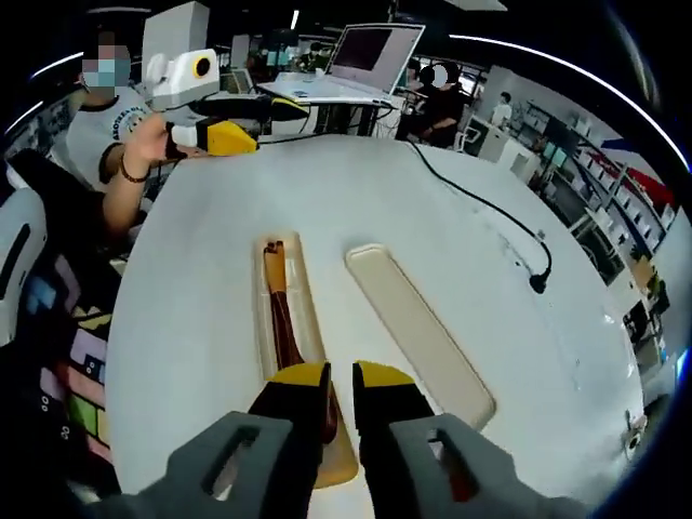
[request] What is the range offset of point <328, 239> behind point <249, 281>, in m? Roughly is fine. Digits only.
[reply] 0.06
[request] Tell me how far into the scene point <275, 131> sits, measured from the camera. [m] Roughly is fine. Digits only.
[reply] 1.64
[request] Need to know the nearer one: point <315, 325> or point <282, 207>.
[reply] point <315, 325>
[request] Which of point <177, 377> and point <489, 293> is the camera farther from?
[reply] point <489, 293>
